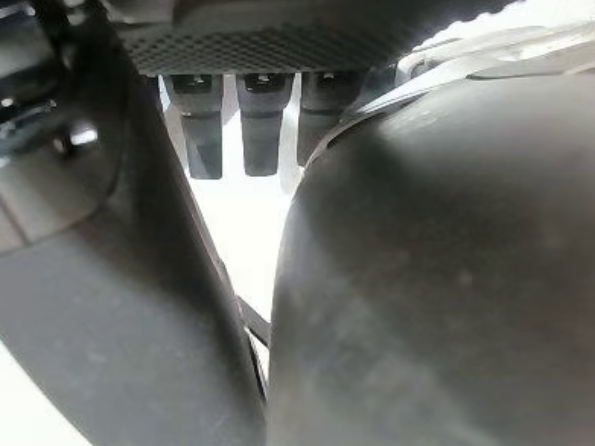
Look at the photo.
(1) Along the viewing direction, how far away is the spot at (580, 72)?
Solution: Approximately 10.0 centimeters
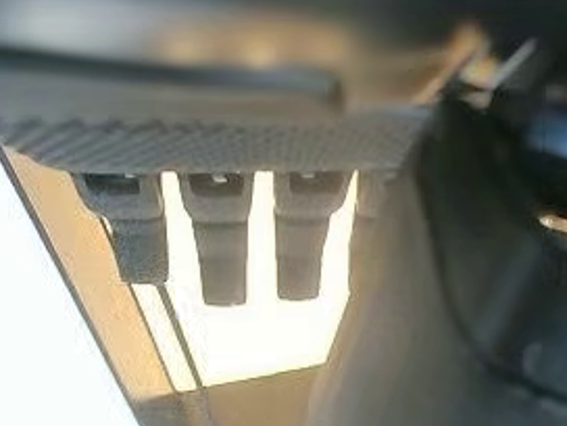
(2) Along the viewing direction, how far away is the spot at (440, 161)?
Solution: Approximately 5.3 centimeters
